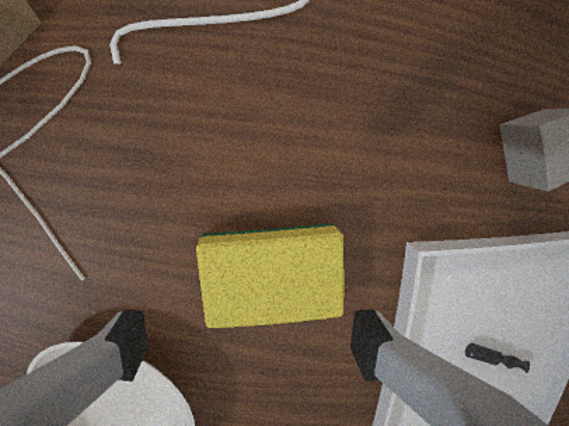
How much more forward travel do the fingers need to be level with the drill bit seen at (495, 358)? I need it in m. Approximately 0.099 metres.
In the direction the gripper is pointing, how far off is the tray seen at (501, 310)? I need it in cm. Approximately 11.1 centimetres.
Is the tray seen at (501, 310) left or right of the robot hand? Right.
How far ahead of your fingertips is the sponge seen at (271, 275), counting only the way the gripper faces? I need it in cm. Approximately 8.7 centimetres.
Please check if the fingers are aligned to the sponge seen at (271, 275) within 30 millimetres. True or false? True.
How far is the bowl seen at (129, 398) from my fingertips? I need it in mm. Approximately 193 millimetres.
